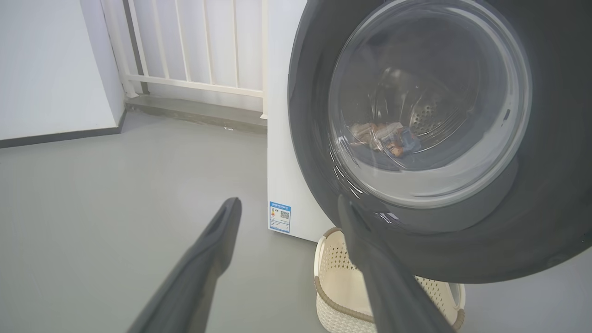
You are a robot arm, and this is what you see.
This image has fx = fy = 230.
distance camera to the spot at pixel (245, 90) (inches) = 52.6
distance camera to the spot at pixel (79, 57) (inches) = 39.5
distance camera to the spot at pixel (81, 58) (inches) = 39.8
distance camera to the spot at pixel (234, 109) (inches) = 56.7
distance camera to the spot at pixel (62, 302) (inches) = 18.0
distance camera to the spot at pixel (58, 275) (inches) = 19.8
